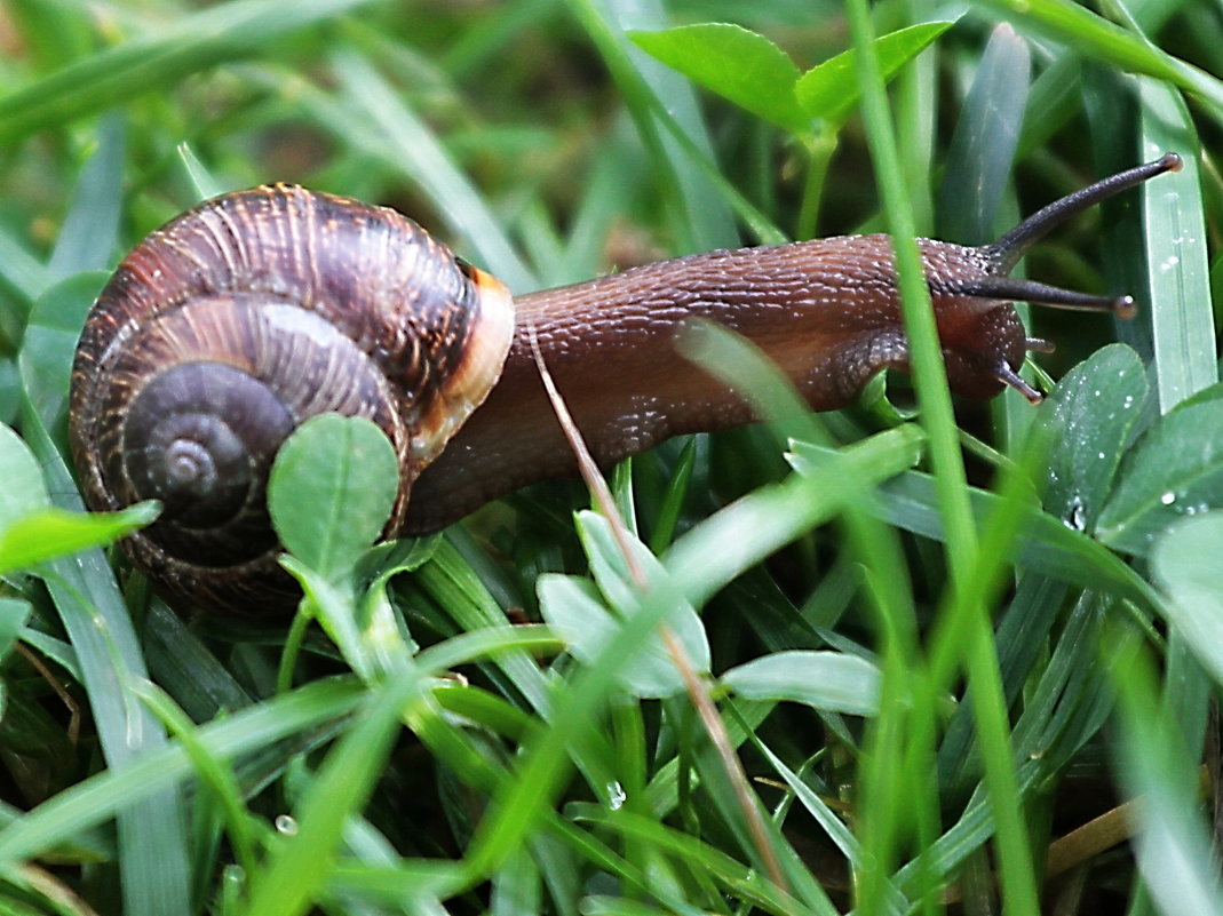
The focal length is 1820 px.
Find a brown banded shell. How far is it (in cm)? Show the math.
Position in the image: (268, 368)
Opposite edges: (85, 493), (447, 251)
Size in pixels = √((447 - 85)² + (493 - 251)²) = 435 px
Real size ≈ 2.3 cm
Depth = focal length × real size / size in pixels = 1820 × 2.3 / 435 = 9.6 cm
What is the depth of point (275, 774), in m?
0.084
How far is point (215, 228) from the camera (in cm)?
9.7
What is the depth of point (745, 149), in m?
0.119
